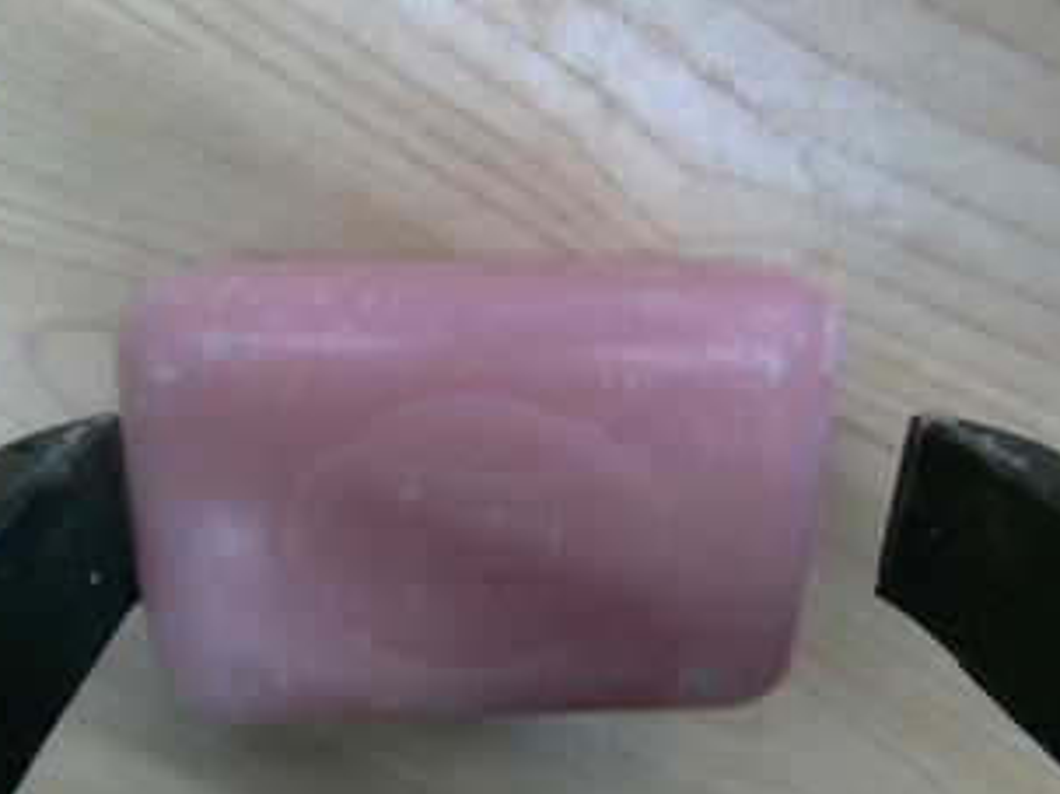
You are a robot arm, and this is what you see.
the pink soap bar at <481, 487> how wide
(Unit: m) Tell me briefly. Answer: About 0.045 m, judging by the image.
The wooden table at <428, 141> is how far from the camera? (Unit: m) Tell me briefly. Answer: 0.097 m, roughly.
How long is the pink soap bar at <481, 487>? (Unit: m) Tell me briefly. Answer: around 0.066 m
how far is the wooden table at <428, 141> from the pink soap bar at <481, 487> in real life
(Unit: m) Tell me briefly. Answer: Roughly 0.050 m in a straight line.
